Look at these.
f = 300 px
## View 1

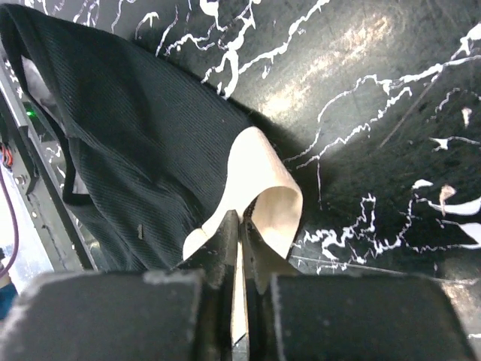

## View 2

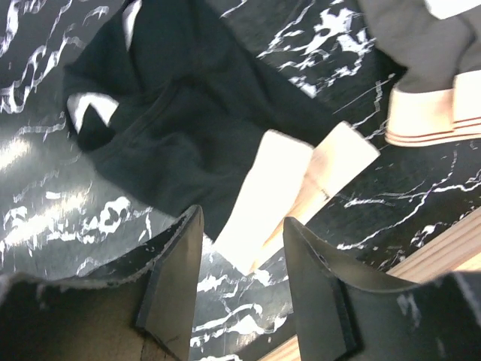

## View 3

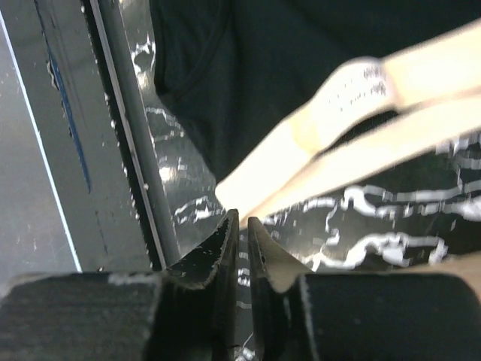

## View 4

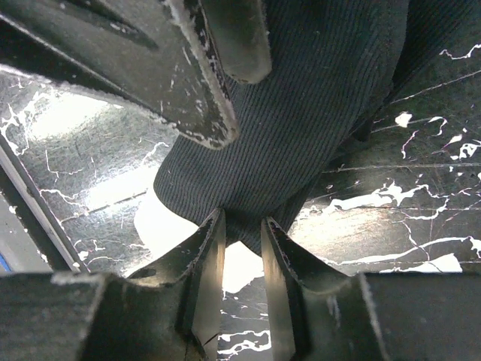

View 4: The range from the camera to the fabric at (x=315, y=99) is 11.2cm.
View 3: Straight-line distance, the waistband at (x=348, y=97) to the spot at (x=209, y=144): 12.4cm.
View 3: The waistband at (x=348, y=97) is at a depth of 19.2cm.
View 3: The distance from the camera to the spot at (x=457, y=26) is 17.6cm.
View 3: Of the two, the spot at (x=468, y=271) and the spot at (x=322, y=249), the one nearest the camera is the spot at (x=468, y=271).
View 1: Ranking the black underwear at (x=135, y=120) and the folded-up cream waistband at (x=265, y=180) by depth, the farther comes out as the black underwear.
